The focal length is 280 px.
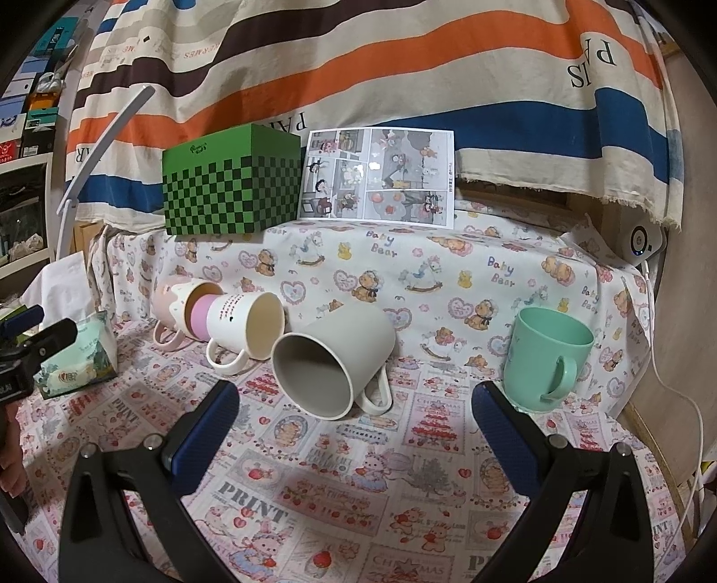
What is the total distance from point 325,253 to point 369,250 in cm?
4.9

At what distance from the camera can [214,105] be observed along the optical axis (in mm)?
304

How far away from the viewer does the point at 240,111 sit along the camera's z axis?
336 mm

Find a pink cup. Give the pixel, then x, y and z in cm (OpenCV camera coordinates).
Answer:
(173, 301), at (-23.8, -0.2, 30.1)

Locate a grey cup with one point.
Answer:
(330, 363)

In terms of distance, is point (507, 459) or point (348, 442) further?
point (348, 442)

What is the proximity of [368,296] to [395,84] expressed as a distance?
1.060 ft

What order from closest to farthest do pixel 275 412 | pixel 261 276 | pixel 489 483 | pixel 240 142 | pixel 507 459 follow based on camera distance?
1. pixel 507 459
2. pixel 489 483
3. pixel 275 412
4. pixel 240 142
5. pixel 261 276

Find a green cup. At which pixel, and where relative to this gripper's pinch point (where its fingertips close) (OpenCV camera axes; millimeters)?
(545,357), offset (168, 12, 72)

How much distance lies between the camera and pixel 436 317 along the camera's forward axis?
0.986 ft

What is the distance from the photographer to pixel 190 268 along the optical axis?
362 millimetres

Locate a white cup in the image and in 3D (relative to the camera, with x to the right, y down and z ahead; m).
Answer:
(244, 328), at (-0.116, 0.026, 0.268)

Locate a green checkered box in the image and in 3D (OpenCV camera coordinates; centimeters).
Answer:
(231, 195), at (-14.7, -12.6, 28.4)

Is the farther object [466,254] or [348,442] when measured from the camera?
[466,254]

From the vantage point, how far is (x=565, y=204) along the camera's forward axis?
1.138 ft

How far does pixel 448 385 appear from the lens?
279mm

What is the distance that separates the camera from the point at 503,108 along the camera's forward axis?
0.782 feet

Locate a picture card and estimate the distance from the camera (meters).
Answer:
(381, 173), 0.362 meters

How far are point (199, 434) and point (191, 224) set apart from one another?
13.26 inches

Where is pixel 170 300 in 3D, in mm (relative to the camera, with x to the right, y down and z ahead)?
(-245, -3, 303)

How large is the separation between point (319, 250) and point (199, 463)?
0.859ft

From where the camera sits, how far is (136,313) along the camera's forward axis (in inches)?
17.76

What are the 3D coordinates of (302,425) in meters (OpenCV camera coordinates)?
(-0.047, 0.107, 0.219)
